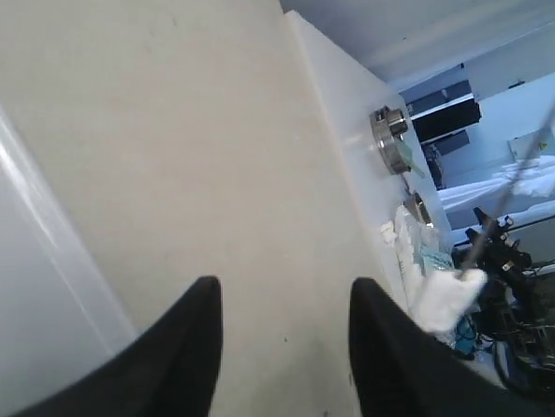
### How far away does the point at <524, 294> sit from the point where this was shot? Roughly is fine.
approx. 137 centimeters

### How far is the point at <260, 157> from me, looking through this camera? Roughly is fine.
approx. 60 centimeters

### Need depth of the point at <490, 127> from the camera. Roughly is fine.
approx. 530 centimeters

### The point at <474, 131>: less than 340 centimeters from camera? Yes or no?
no

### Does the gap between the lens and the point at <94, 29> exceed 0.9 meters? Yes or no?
no

